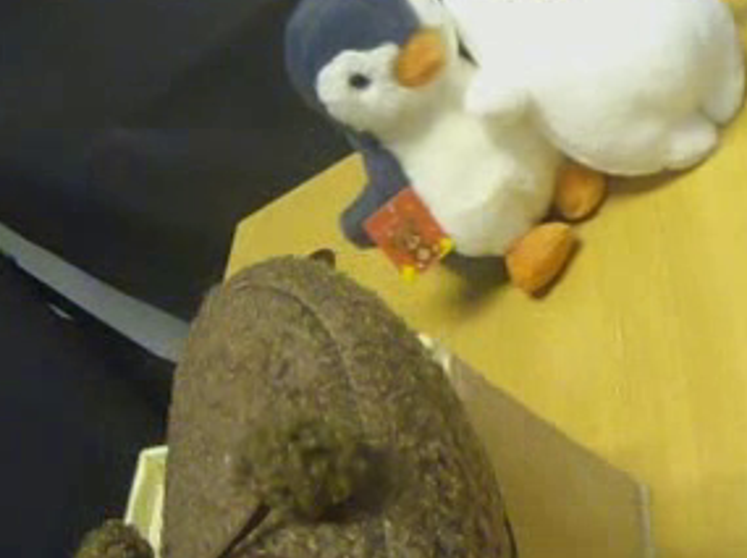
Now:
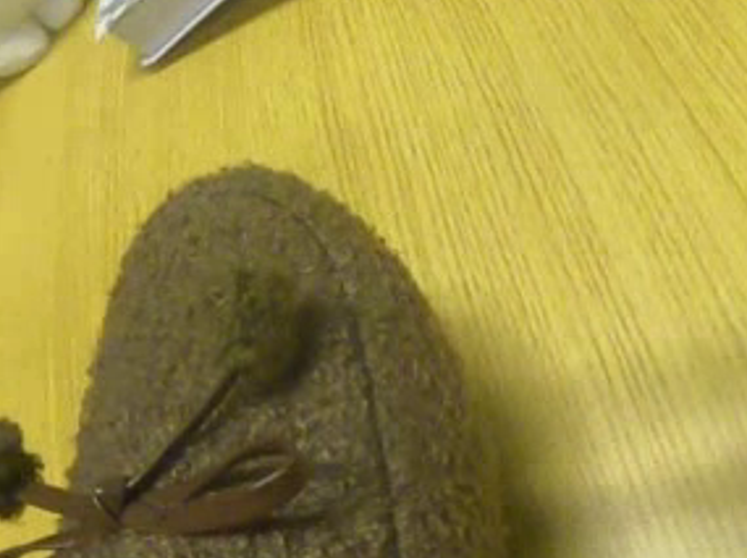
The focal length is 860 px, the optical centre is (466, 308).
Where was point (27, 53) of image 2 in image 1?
[701, 147]
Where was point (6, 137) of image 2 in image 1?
[697, 235]
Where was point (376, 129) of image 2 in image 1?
out of view
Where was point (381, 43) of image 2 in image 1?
out of view
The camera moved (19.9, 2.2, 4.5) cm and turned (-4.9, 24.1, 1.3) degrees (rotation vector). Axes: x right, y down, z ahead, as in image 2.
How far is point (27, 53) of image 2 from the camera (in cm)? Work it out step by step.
In image 1: (701, 147)
Lens distortion: too large to triangulate
Estimated depth ≈ 45.4 cm
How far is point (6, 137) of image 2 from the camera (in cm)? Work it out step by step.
In image 1: (697, 235)
Lens distortion: too large to triangulate
Estimated depth ≈ 43.6 cm
